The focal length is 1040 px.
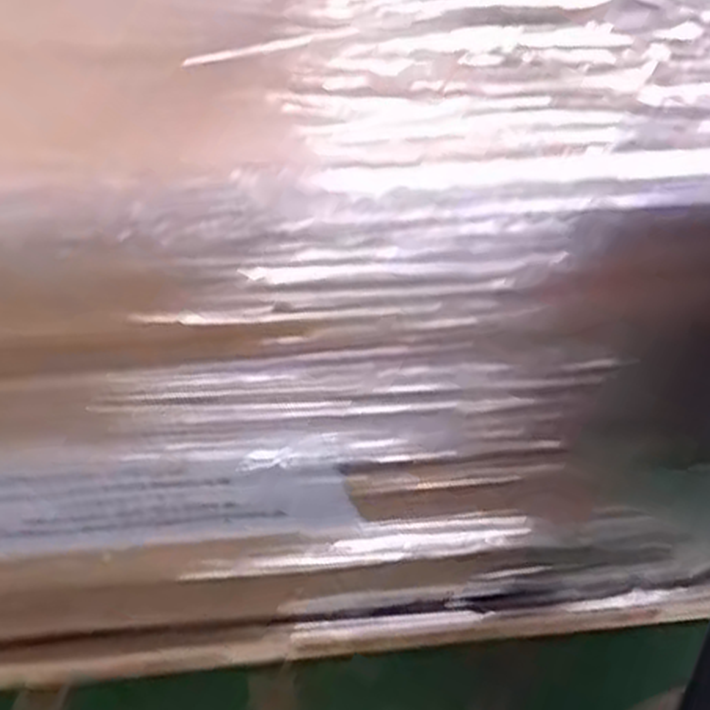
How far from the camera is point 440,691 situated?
128.3 cm

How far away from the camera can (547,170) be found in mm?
377

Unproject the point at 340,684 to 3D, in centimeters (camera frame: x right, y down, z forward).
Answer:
(-1.1, 37.3, 129.5)

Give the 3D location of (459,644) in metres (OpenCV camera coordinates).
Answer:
(0.124, 0.326, 1.255)

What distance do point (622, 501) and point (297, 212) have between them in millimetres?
489

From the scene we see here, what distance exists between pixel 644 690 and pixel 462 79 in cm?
101.9

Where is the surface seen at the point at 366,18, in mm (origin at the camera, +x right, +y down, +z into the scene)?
(4, -140, 423)

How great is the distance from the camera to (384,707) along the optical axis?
1289mm

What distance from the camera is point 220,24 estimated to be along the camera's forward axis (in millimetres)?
429

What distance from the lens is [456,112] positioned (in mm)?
391

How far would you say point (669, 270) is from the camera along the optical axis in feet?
1.341

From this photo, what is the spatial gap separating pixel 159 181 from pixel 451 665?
3.275 feet

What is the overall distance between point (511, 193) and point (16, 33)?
8.64 inches

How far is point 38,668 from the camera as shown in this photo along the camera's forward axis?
119.1 cm

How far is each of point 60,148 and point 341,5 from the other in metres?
0.127

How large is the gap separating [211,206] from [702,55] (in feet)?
0.652

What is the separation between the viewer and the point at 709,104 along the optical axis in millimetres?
379

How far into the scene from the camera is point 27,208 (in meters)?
0.402
